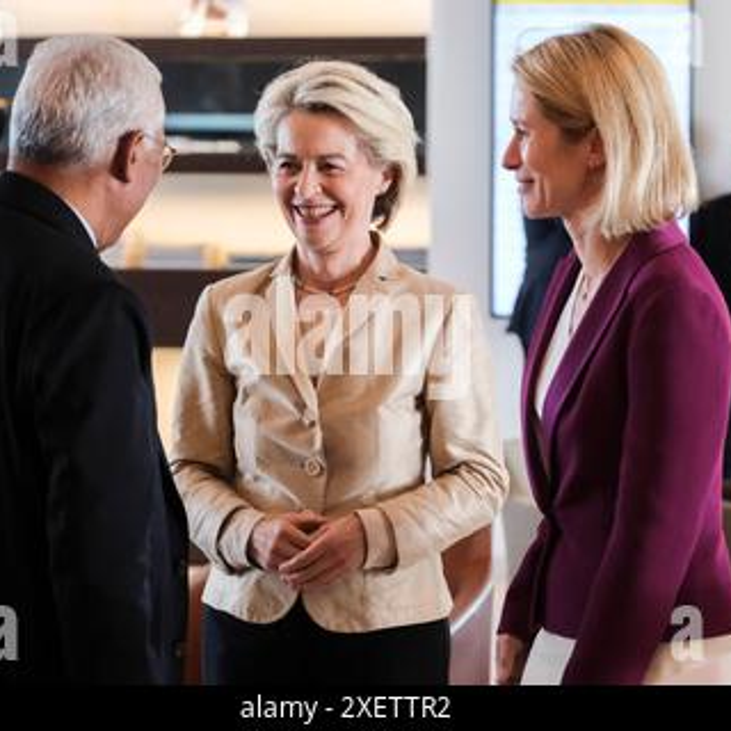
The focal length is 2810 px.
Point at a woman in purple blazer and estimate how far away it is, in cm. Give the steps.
Location: (620, 382)
Edges: (601, 26), (629, 679)
Size in the image = sqrt((629 - 601)**2 + (679 - 26)**2) = 654 px
True size ~ 75.9 cm
Depth = focal length * true size / size in the image = 2810 * 75.9 / 654 = 326.1 cm
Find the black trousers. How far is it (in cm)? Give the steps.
Location: (320, 652)
Edges: (204, 649), (448, 656)
Size in the image = sqrt((448 - 204)**2 + (656 - 649)**2) = 244 px
True size ~ 31.5 cm
Depth = focal length * true size / size in the image = 2810 * 31.5 / 244 = 362.8 cm
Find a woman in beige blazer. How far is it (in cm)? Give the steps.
Location: (334, 414)
Edges: (330, 679), (339, 62)
Size in the image = sqrt((339 - 330)**2 + (679 - 62)**2) = 617 px
True size ~ 79.2 cm
Depth = focal length * true size / size in the image = 2810 * 79.2 / 617 = 360.7 cm
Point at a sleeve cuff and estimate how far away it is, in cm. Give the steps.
Location: (238, 540)
Edges: (229, 572), (245, 508)
Size in the image = sqrt((245 - 229)**2 + (572 - 508)**2) = 66 px
True size ~ 8.4 cm
Depth = focal length * true size / size in the image = 2810 * 8.4 / 66 = 357.6 cm
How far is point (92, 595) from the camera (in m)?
3.19
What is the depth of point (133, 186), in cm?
332.3
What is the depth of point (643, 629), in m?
3.23
